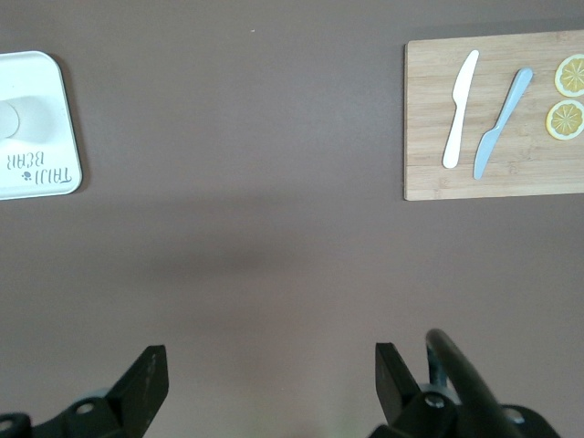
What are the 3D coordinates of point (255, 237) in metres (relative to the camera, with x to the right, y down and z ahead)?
(-0.064, 0.029, 0.593)

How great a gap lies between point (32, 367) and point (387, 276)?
671 mm

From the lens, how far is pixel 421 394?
10.8cm

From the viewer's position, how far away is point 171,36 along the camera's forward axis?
1.756 ft

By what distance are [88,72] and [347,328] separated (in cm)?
59.7

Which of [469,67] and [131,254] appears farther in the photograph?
[131,254]

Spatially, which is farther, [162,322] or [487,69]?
[162,322]

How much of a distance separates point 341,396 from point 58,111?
0.685 metres

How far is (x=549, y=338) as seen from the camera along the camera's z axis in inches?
24.23

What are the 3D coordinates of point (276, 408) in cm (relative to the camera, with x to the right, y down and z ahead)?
(-3.2, 35.1, 65.5)

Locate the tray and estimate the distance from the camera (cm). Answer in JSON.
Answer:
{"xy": [36, 164], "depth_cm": 57.4}

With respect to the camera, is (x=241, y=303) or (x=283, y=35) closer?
(x=283, y=35)

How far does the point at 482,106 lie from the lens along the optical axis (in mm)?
533

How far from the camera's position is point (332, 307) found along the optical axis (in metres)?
0.614

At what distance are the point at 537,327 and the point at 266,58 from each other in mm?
642

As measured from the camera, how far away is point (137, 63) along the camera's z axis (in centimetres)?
54.4

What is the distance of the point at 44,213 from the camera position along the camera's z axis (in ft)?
1.947

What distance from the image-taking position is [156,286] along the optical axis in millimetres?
614
